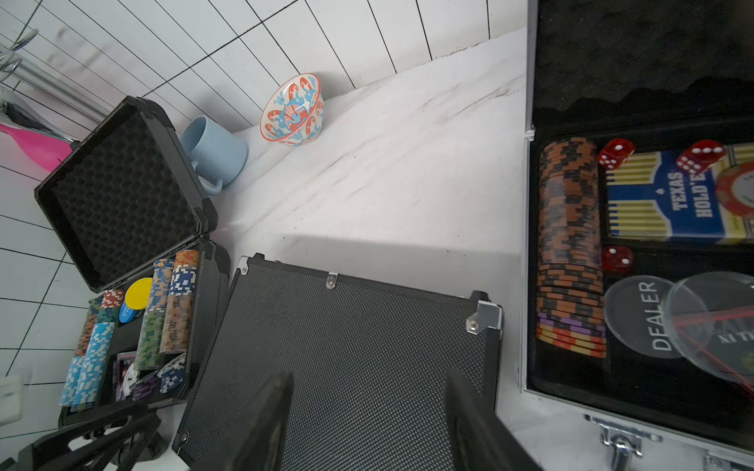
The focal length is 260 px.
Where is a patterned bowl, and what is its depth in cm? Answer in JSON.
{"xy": [294, 110], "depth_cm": 45.4}
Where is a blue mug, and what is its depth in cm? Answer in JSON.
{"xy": [216, 151], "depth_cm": 47.9}
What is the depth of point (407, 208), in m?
0.327
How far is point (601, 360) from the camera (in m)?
0.185
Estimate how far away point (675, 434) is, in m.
0.150
